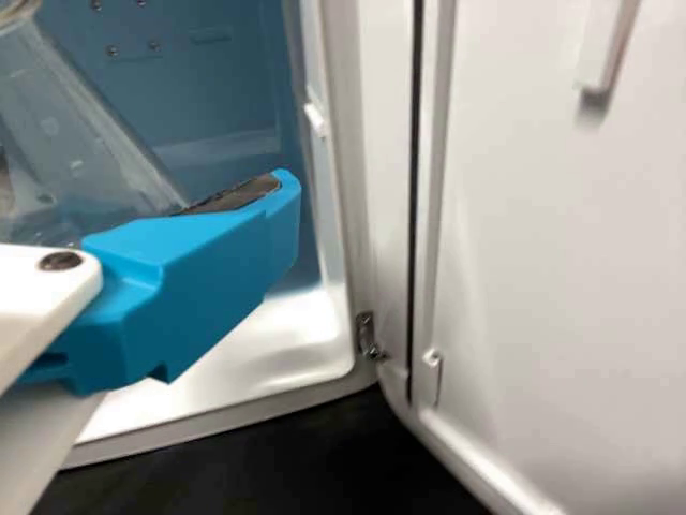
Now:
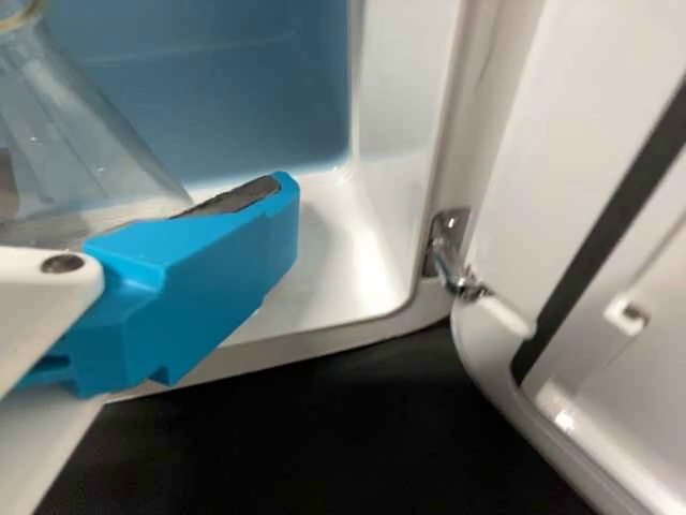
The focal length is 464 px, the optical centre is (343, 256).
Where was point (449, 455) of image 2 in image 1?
[372, 495]
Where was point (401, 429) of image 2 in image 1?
[347, 483]
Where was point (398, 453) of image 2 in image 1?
[344, 496]
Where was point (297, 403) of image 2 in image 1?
[289, 472]
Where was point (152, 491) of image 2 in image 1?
out of view
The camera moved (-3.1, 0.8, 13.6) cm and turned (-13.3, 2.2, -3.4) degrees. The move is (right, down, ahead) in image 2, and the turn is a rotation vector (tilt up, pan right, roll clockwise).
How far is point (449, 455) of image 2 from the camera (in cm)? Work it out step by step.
In image 1: (372, 495)
Lens distortion: small
Corrected for the turn = (372, 495) rotated by (13.3, -2.2, 3.4) degrees = (342, 372)
Parallax in x = 342 - 449 = -107 px
Pixels from centre = 342 - 343 = -1 px
Depth = (focal length × move right - pixels from centre × move ahead) / parallax = (464 × (-3.1) - (-1) × 13.6) / (-107) = (-1438.4 - (-13.6)) / (-107) = -1424.8 / (-107) = 13.3 cm
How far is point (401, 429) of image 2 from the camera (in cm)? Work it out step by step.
In image 1: (347, 483)
Lens distortion: small
Corrected for the turn = (347, 483) rotated by (13.3, -2.2, 3.4) degrees = (320, 361)
Parallax in x = 320 - 401 = -81 px
Pixels from centre = 320 - 343 = -23 px
Depth = (focal length × move right - pixels from centre × move ahead) / parallax = (464 × (-3.1) - (-23) × 13.6) / (-81) = (-1438.4 - (-312.8)) / (-81) = -1125.6 / (-81) = 13.9 cm
